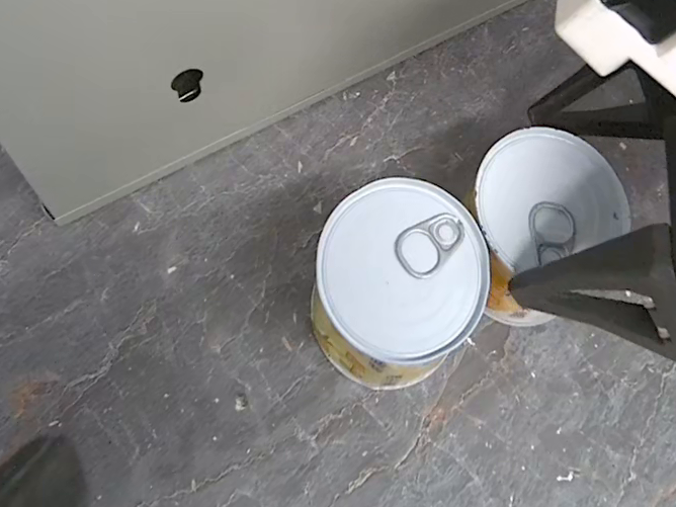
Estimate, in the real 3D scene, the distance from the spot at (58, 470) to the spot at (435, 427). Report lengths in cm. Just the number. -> 25.5
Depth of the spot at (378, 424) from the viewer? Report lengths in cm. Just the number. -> 33.8
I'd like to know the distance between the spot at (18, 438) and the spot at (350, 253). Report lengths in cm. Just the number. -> 15.9
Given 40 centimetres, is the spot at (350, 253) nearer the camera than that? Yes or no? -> Yes
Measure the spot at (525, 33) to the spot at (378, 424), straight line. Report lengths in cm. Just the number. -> 23.5
